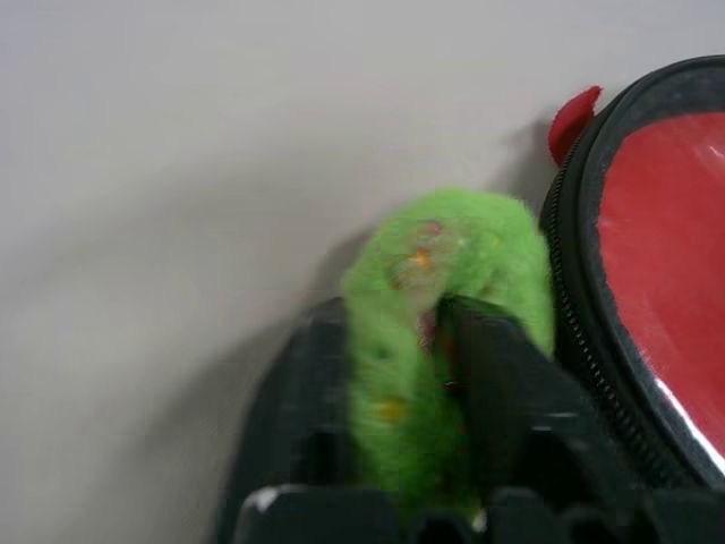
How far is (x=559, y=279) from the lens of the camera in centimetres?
10.0

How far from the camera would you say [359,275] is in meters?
0.10

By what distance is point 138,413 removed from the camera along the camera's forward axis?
90 mm

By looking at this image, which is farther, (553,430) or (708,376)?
(708,376)

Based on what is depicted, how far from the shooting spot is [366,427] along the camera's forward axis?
78 millimetres

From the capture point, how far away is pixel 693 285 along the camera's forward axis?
0.12 metres

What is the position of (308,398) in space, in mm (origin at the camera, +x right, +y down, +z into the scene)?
(-8, 18, 65)

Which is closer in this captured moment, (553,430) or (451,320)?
(553,430)

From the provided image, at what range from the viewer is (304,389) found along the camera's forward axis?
67 millimetres

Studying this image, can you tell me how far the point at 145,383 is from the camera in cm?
9.3

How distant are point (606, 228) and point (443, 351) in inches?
2.59

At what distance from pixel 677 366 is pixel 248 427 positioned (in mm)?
104

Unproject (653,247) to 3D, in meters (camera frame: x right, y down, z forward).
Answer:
(0.081, -0.008, 0.123)

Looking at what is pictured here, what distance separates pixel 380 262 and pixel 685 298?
87mm

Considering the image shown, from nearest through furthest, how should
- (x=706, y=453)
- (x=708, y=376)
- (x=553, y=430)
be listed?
(x=553, y=430) → (x=706, y=453) → (x=708, y=376)

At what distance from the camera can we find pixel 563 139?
143 millimetres

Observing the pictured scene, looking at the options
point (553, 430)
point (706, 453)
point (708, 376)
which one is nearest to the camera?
point (553, 430)

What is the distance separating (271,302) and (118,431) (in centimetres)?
4.1

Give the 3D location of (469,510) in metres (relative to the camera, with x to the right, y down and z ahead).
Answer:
(0.019, 0.041, 0.077)

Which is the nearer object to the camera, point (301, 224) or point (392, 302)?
point (392, 302)

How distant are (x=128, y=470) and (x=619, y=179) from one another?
142 millimetres

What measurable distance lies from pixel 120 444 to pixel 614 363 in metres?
0.10

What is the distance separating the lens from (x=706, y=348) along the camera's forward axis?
0.369ft
